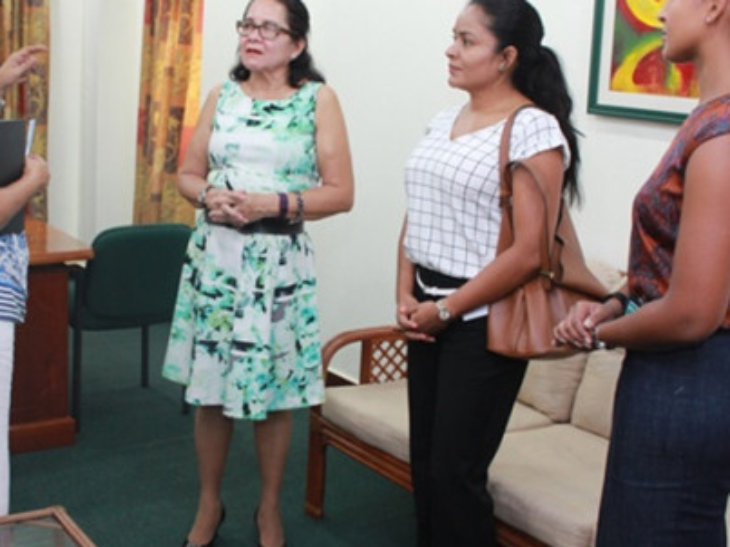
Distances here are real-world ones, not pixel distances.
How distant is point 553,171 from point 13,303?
113 centimetres

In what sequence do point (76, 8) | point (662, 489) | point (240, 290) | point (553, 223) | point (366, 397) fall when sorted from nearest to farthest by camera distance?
point (662, 489) → point (553, 223) → point (240, 290) → point (366, 397) → point (76, 8)

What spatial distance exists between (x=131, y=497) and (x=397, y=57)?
1.96 metres

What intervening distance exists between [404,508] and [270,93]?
4.64 feet

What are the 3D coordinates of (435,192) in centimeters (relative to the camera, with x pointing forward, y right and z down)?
(224, 15, -17)

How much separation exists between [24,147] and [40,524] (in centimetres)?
76

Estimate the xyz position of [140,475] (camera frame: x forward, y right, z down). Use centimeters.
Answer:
(340, -74, 66)

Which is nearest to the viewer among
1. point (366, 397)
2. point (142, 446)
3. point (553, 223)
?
point (553, 223)

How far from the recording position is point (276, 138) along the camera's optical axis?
8.44 ft

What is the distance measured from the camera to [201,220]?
2.64 meters

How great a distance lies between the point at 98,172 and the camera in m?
6.14

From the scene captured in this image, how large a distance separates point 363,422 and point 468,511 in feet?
2.37

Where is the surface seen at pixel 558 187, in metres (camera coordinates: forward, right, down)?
(2.16, 0.40, -0.18)

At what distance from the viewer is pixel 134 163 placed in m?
6.23

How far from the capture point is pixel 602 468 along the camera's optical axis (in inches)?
104

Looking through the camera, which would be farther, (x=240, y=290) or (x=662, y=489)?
(x=240, y=290)

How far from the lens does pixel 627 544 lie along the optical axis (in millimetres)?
1649

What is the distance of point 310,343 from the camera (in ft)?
8.94

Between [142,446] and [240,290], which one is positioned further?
[142,446]

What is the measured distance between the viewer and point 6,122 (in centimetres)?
205

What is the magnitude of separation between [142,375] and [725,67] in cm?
329

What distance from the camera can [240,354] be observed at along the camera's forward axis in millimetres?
2609

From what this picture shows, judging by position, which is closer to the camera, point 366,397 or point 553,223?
point 553,223
